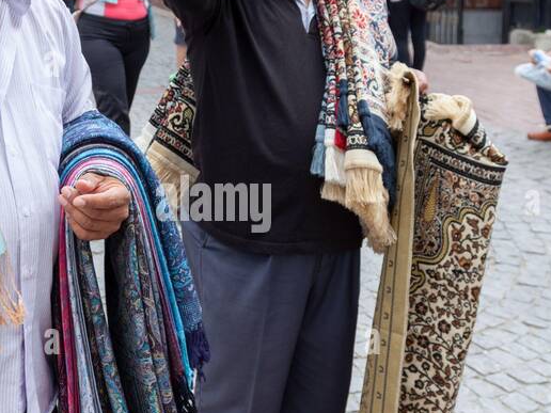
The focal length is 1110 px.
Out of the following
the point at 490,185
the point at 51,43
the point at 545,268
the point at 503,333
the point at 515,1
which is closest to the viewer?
the point at 51,43

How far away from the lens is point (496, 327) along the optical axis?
18.8ft

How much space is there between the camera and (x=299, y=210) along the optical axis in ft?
10.3

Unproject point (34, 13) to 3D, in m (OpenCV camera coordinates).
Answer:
(-0.48, -0.39, 2.22)

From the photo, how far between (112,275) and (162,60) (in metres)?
11.9

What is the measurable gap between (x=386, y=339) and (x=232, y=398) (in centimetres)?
50

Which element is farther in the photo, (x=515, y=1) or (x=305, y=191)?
(x=515, y=1)

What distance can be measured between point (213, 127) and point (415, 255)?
68 centimetres

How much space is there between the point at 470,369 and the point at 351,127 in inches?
100.0

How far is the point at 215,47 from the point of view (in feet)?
10.2

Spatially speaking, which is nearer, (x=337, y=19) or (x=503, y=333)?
(x=337, y=19)

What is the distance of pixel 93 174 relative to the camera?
2036mm

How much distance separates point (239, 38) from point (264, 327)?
2.69 ft

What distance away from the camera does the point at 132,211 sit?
7.12 ft

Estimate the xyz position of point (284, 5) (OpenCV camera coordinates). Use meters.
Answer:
(0.02, -0.56, 3.14)

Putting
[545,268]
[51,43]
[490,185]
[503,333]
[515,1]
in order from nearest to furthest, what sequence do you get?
[51,43] → [490,185] → [503,333] → [545,268] → [515,1]

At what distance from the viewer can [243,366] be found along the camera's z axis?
3.19 meters

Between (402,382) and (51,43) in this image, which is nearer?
(51,43)

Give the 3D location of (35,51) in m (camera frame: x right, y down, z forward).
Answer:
(-0.47, -0.30, 2.17)

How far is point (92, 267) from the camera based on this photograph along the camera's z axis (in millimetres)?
2111

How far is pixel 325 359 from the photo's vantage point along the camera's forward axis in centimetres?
330

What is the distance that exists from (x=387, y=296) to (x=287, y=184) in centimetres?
42

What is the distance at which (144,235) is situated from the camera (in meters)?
2.18
